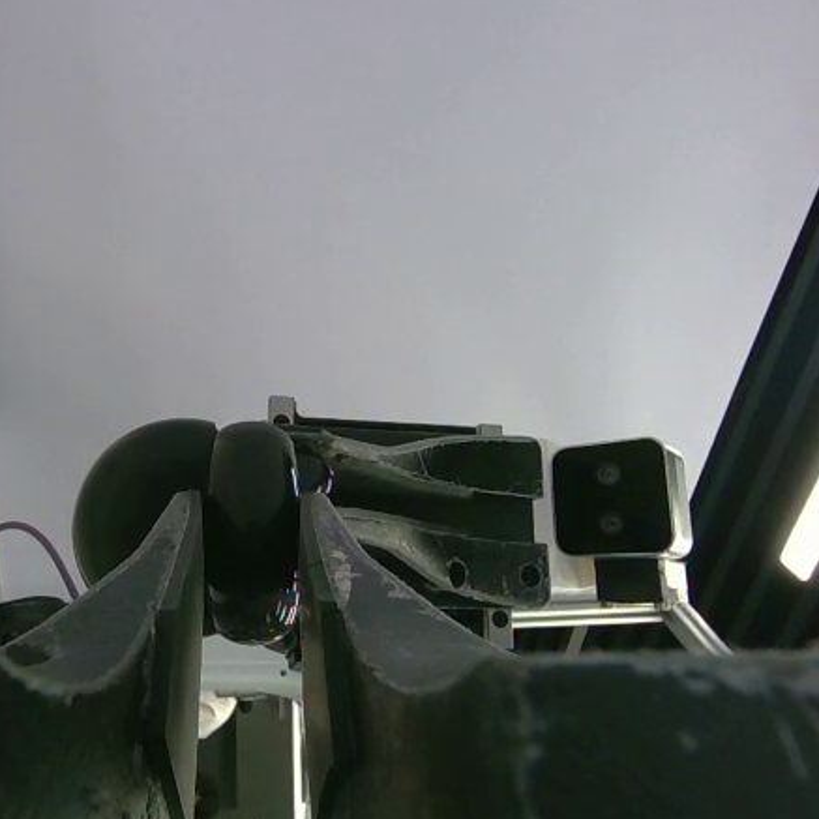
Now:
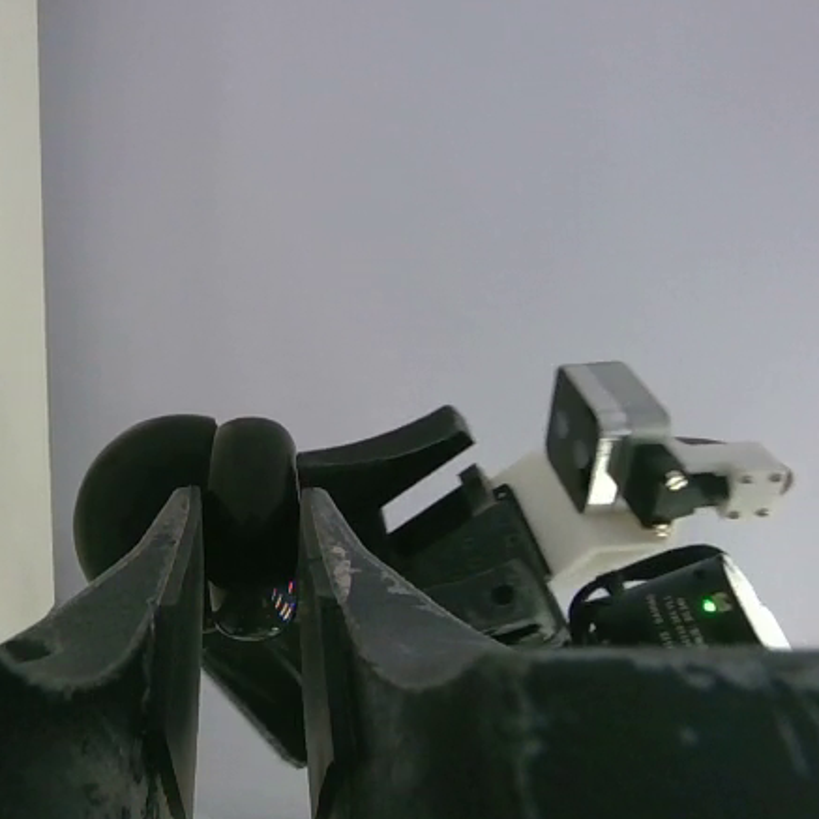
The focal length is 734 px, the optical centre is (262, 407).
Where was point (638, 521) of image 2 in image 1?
moved
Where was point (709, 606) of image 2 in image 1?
moved
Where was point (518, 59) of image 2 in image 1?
out of view
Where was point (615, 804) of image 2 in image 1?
on the gripper
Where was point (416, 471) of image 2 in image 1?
moved
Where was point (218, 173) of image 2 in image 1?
out of view
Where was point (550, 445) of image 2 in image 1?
moved
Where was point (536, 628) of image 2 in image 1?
moved
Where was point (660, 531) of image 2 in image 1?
moved
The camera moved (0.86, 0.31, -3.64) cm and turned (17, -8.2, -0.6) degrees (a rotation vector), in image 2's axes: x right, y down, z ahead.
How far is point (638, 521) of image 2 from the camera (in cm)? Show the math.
Match in image 1: it moved, so can't triangulate
Estimated depth ≈ 25.3 cm
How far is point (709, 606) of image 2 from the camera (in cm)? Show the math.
Match in image 1: it moved, so can't triangulate
Estimated depth ≈ 26.4 cm
